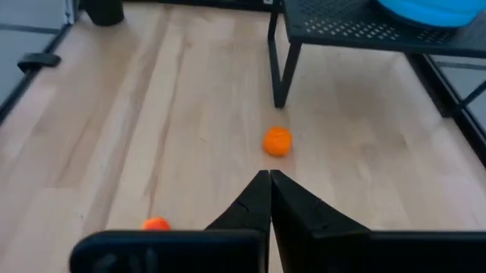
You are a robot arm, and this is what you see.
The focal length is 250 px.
Does the small orange fruit at 277,140 have a width larger than 0.8 inches? Reply YES or NO.
Answer:
YES.
For this image, determine the depth of the small orange fruit at 277,140.
Answer:
Around 13.4 inches.
